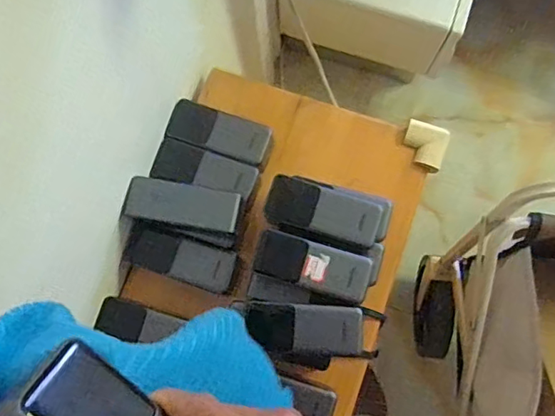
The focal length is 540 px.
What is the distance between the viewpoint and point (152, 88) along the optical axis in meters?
0.630

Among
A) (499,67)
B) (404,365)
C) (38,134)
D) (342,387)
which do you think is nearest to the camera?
(38,134)

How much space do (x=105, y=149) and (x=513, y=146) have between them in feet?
2.951

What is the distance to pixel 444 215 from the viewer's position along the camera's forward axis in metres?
1.189

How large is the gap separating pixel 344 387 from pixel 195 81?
458mm

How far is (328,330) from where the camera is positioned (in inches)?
23.49

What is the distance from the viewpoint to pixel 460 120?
3.977 ft

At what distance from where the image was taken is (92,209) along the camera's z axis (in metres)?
0.562

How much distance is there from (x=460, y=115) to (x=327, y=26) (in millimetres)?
430

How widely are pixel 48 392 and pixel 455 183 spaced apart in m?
1.084

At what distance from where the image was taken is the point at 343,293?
0.604 m

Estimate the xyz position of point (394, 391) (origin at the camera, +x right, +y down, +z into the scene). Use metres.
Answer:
(0.249, 0.389, 1.152)

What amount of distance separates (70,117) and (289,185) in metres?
0.258

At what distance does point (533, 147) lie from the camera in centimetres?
112.4

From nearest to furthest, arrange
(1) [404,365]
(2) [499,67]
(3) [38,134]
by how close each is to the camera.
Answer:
(3) [38,134] → (1) [404,365] → (2) [499,67]

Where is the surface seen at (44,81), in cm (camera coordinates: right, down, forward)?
(-18.0, -9.8, 41.9)

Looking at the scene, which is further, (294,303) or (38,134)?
(294,303)

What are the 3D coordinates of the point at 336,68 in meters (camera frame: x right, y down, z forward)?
(0.126, -0.297, 1.159)

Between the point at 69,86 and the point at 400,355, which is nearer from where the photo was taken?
the point at 69,86

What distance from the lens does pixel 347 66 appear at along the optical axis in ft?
3.814

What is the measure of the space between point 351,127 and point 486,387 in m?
0.386

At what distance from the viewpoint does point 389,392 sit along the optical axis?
1.160 m

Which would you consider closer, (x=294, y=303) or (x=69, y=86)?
(x=69, y=86)
